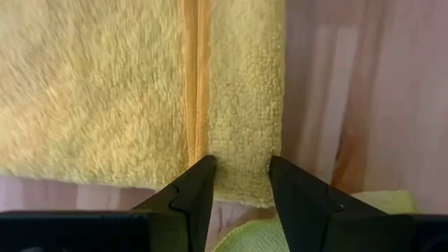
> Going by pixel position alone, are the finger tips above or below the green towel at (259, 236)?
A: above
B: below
A
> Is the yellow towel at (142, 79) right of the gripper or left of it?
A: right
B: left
B
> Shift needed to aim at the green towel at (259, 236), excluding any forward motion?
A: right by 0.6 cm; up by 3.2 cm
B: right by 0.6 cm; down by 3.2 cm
B
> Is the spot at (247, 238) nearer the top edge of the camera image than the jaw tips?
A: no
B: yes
A
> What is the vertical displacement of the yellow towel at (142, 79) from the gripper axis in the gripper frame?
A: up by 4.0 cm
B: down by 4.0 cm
A
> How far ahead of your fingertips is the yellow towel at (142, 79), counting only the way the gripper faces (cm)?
1.5 cm
